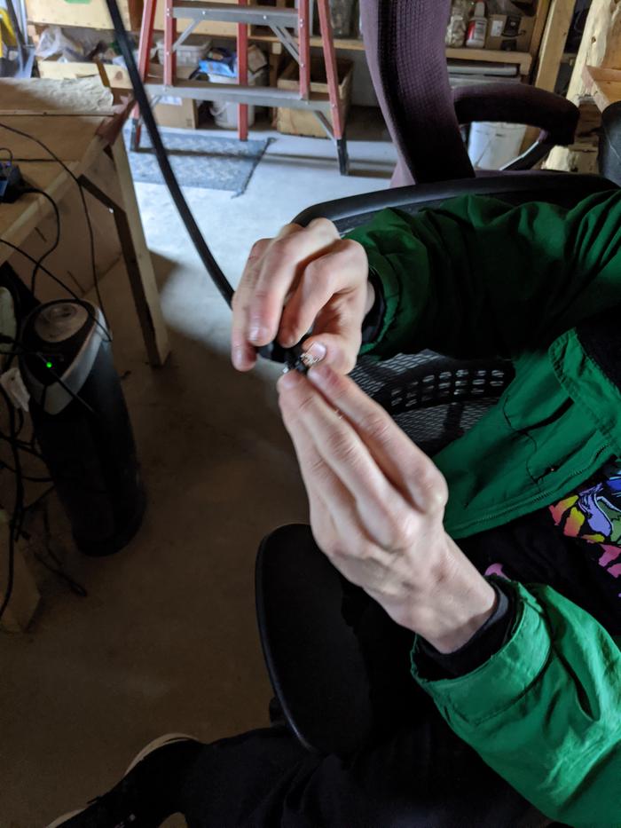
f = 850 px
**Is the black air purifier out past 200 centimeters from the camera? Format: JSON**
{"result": false}

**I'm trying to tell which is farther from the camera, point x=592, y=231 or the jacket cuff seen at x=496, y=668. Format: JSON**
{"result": "point x=592, y=231"}

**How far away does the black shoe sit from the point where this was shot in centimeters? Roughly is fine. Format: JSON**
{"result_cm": 120}

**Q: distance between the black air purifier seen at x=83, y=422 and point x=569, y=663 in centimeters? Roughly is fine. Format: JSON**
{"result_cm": 87}

